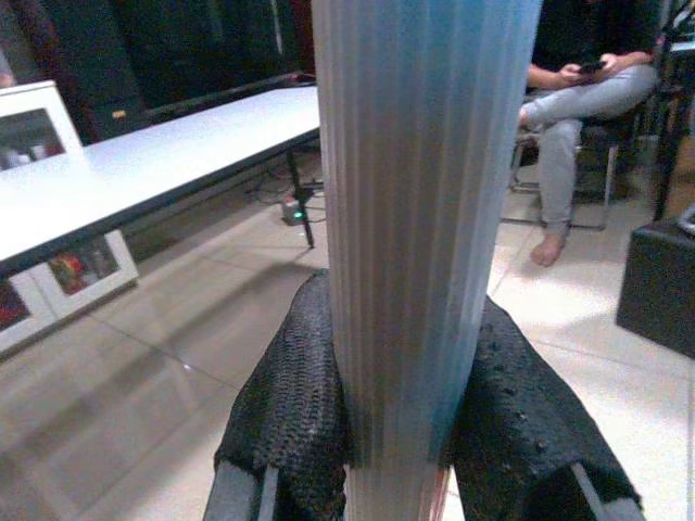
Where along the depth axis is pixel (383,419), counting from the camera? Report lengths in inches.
2.4 inches or so.

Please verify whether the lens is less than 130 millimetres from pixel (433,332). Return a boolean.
True

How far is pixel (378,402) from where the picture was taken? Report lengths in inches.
Around 2.4 inches.

